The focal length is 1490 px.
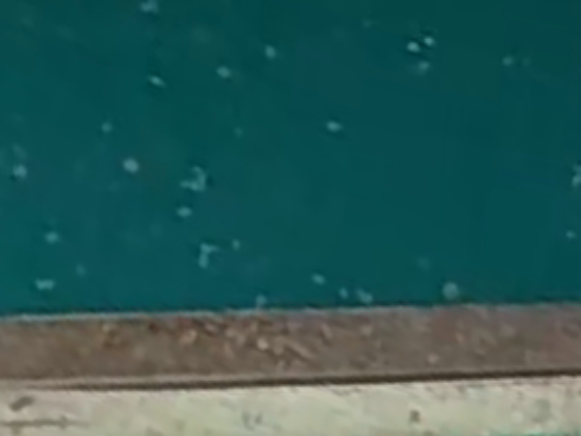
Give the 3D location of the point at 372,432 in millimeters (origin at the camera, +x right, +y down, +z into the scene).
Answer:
(15, 39, 267)

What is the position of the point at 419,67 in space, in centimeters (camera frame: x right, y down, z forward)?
(3.2, -3.7, 36.5)

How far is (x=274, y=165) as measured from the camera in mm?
338

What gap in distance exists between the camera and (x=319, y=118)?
1.149 feet

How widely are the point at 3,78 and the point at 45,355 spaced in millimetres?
120

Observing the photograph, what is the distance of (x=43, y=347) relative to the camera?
26.3cm

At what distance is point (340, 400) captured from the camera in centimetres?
26.2

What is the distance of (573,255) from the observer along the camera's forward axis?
31.9 cm

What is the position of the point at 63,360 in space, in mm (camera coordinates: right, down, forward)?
(-39, 24, 260)

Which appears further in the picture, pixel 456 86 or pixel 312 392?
pixel 456 86

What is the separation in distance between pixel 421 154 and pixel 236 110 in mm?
45

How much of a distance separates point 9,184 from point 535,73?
0.418ft

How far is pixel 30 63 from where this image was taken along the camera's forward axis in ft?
1.21

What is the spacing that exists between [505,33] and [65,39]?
0.356ft

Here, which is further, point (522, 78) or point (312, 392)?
point (522, 78)

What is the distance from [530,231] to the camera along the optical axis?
12.73 inches

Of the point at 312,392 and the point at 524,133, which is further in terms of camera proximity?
the point at 524,133

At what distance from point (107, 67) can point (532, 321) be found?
14.7cm

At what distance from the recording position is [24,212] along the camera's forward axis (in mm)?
329

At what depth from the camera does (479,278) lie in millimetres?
313

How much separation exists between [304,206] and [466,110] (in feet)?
0.18
